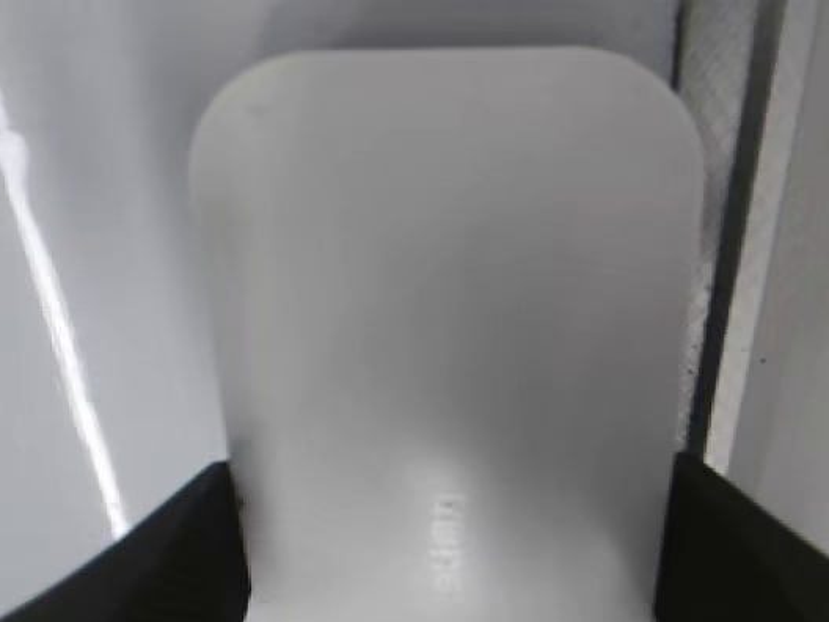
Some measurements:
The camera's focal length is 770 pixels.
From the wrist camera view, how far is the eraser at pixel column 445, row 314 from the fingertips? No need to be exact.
Around 4 centimeters, I'd say.
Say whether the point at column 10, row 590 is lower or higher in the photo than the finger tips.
In the photo, the point at column 10, row 590 appears lower than the finger tips.
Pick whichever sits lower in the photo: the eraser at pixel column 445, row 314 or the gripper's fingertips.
The gripper's fingertips are lower in the photo.
